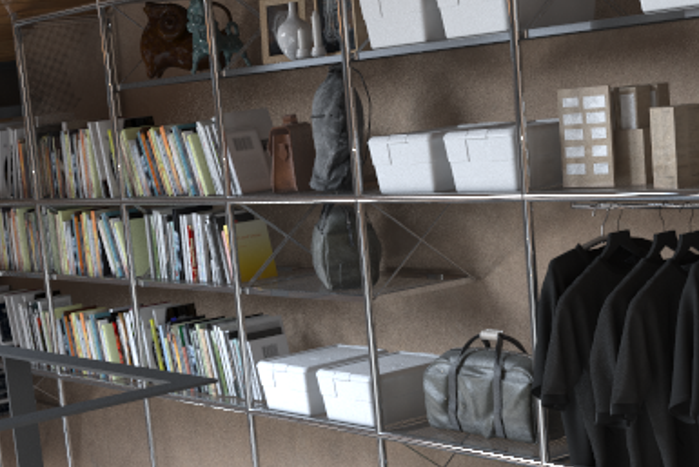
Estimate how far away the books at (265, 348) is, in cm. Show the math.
Opposite edges: (254, 316), (263, 400)
True size ≈ 24.1 cm
Size in the image = √((263 - 254)² + (400 - 316)²) = 84 px
Focal length ≈ 1610 px
Depth = focal length × true size / size in the image = 1610 × 24.1 / 84 = 461.9 cm
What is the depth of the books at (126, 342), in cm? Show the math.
Opposite edges: (123, 308), (129, 384)
True size ≈ 24.1 cm
Size in the image = √((129 - 123)² + (384 - 308)²) = 76 px
Depth = focal length × true size / size in the image = 1610 × 24.1 / 76 = 510.5 cm
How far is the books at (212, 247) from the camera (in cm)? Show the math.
Opposite edges: (208, 211), (212, 284)
True size ≈ 21.2 cm
Size in the image = √((212 - 208)² + (284 - 211)²) = 73 px
Depth = focal length × true size / size in the image = 1610 × 21.2 / 73 = 467.6 cm
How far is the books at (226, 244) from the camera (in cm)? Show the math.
Opposite edges: (233, 205), (236, 282)
True size ≈ 21.9 cm
Size in the image = √((236 - 233)² + (282 - 205)²) = 77 px
Depth = focal length × true size / size in the image = 1610 × 21.9 / 77 = 457.9 cm
